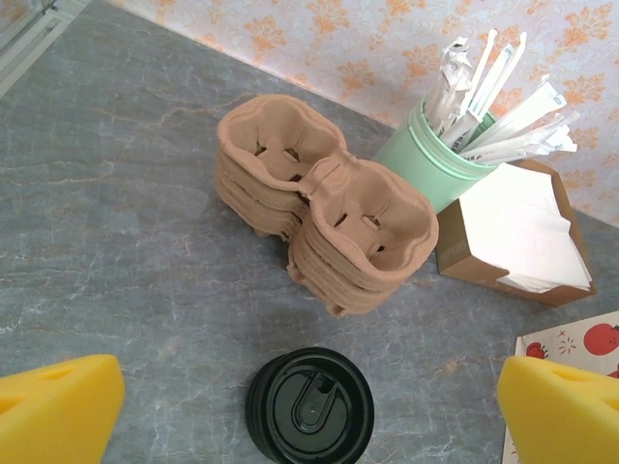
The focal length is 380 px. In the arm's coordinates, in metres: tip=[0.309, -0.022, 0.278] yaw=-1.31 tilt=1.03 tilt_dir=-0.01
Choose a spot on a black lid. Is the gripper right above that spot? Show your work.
Black lid: pixel (310, 405)
Going straight down, the gripper lands at: (183, 427)
Error right in the picture ≈ 0.089 m
Error up in the picture ≈ 0.015 m
Picture right, in the arm's axes = (cos(yaw), sin(yaw)) = (cos(-1.31), sin(-1.31)) = (0.258, -0.966)
Picture up, in the arm's axes = (-sin(yaw), cos(yaw)) = (0.966, 0.258)
Move = error right × picture right + error up × picture up = 0.089 × (0.258, -0.966) + 0.015 × (0.966, 0.258) = (0.037, -0.082) m
Target = tip + move = (0.309, -0.022) + (0.037, -0.082) = (0.346, -0.104) m
Distance to move = √(0.037² + (-0.082)²) = 0.090 m
Lined up (within 0.02 m)? 0.090 ≥ 0.02, so no
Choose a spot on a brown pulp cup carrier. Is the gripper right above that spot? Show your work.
Brown pulp cup carrier: pixel (360, 229)
Going straight down, the gripper lands at: (183, 427)
Error right in the picture ≈ 0.127 m
Error up in the picture ≈ 0.166 m
Picture right, in the arm's axes = (cos(yaw), sin(yaw)) = (cos(-1.31), sin(-1.31)) = (0.258, -0.966)
Picture up, in the arm's axes = (-sin(yaw), cos(yaw)) = (0.966, 0.258)
Move = error right × picture right + error up × picture up = 0.127 × (0.258, -0.966) + 0.166 × (0.966, 0.258) = (0.193, -0.080) m
Target = tip + move = (0.309, -0.022) + (0.193, -0.080) = (0.502, -0.102) m
Distance to move = √(0.193² + (-0.080)²) = 0.209 m
Lined up (within 0.02 m)? 0.209 ≥ 0.02, so no
